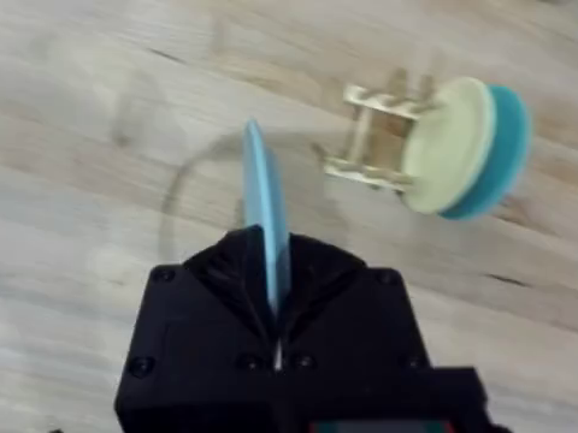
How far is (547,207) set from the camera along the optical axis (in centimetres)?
46.2

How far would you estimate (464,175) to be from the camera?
12.89 inches

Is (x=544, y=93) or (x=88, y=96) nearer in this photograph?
(x=88, y=96)

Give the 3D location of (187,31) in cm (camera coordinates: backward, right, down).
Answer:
(-38.6, -9.1, -16.4)

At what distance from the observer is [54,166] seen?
38.1 cm

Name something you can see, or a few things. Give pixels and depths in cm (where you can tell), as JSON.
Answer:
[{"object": "blue plate", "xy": [264, 223]}, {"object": "cream plate", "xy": [447, 144], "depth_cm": 35.8}, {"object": "teal plate", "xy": [503, 154], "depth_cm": 33.4}, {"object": "rack", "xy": [377, 148], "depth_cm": 42.5}]

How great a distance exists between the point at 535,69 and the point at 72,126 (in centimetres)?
44.2

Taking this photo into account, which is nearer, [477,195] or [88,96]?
[477,195]

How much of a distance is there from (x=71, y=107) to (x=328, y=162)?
0.23 m

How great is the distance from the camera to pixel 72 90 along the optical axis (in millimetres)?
377

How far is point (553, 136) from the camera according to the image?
45.3 centimetres

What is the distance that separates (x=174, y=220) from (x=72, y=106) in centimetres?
13.3

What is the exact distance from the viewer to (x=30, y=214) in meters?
0.38

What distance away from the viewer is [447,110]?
37.0 centimetres

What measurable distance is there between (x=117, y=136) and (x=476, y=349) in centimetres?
41.5

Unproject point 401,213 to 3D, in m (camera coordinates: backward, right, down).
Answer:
(-0.438, 0.110, -0.003)

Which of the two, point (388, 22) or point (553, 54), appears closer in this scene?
point (388, 22)

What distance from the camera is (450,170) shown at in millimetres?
346
